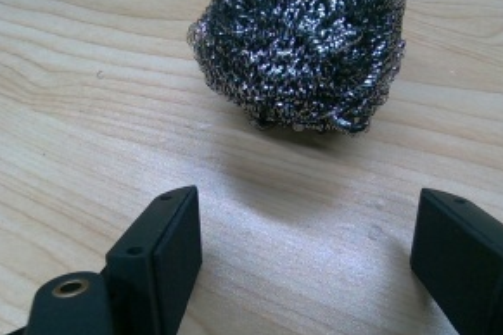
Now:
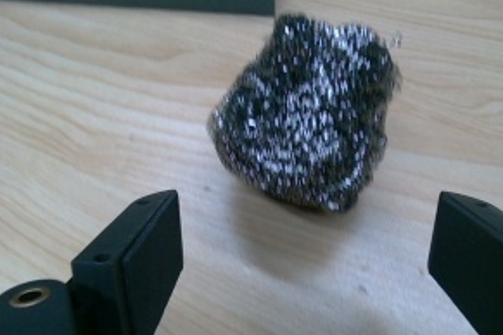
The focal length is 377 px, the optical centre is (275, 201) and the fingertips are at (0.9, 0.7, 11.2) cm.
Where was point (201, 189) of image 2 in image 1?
[183, 126]
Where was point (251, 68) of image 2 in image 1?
out of view
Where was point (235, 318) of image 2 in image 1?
[230, 268]
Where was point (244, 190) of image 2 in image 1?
[234, 126]
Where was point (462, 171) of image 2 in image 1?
[480, 102]
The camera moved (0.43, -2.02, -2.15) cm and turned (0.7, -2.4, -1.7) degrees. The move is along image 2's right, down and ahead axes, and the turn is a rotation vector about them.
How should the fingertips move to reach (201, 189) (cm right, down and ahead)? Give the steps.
Match in image 1: (183, 126)
Lens distortion: small
Without the rotation = (183, 126) rotated by (-0.7, 2.4, 1.7) degrees = (202, 129)
Shift in y = 129 - 189 = -60 px
Pixels from centre = 129 - 201 = -72 px
Depth = (focal length · move down - pixels from centre · move ahead) / shift = (377 · (-2.02) - (-72) · (-2.15)) / (-60) = (-761.54 - 154.8) / (-60) = -916.34 / (-60) = 15.3 cm
Right of the camera = (x - centre x) · depth / focal length = (201 - 275) · 15.3 / 377 = -3.0 cm
Down from the camera = (y - centre y) · depth / focal length = (189 - 201) · 15.3 / 377 = -0.5 cm
From the fingertips = (right, down, depth) - fingertips = (-3.0, -0.5, 15.3) - (0.9, 0.7, 11.2) = (-3.9, -1.2, 4.1) cm
Between the fingers? no
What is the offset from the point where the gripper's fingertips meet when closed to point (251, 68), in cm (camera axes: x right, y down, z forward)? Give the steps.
Match in image 1: out of view, so can't triangulate
Depth ≈ 12.4 cm
Right of the camera = (x - centre x) · depth / focal length = (251 - 275) · 12.4 / 377 = -0.8 cm
Down from the camera = (y - centre y) · depth / focal length = (68 - 201) · 12.4 / 377 = -4.4 cm
From the fingertips = (right, down, depth) - fingertips = (-0.8, -4.4, 12.4) - (0.9, 0.7, 11.2) = (-1.7, -5.1, 1.2) cm
Between the fingers? no
